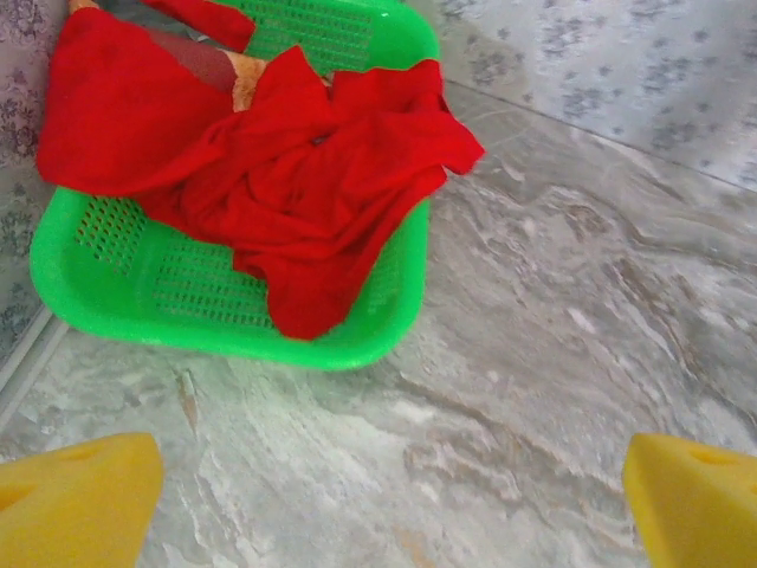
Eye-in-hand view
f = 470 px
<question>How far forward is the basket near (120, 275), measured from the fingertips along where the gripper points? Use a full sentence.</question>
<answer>Along the tool axis, the basket sits beyond the tool tip by 27.0cm.</answer>
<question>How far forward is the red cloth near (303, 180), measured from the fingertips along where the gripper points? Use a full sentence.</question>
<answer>Along the tool axis, the red cloth near (303, 180) sits beyond the tool tip by 35.1cm.</answer>
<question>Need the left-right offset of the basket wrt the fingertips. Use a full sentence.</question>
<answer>Taken left-right from the claw, the basket is located 21.9cm left.</answer>
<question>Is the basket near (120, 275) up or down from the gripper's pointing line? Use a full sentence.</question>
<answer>In the gripper frame, the vertical direction toward the basket near (120, 275) is down.</answer>
